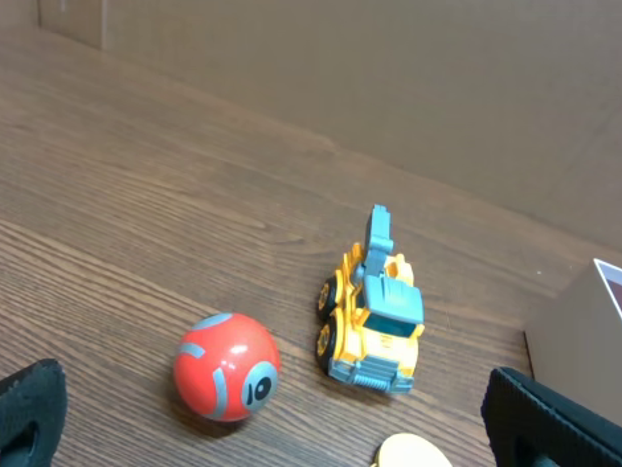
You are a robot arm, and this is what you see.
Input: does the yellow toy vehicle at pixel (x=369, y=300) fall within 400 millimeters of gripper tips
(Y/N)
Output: Y
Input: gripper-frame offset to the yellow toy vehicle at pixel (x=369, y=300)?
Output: right by 57 millimeters, down by 87 millimeters, forward by 153 millimeters
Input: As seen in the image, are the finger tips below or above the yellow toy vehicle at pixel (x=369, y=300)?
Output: below
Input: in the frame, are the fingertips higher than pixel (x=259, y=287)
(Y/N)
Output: N
